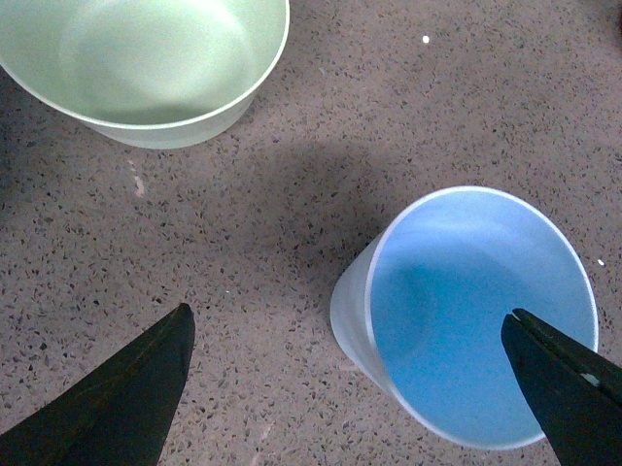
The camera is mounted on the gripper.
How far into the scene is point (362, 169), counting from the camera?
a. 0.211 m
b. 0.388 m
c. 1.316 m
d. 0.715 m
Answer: a
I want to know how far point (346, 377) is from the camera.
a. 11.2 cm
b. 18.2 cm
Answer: b
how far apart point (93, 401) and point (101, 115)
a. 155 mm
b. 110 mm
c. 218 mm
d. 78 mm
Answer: a
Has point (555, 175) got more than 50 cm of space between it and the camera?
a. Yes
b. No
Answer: b
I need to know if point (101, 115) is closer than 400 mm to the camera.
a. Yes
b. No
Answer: a
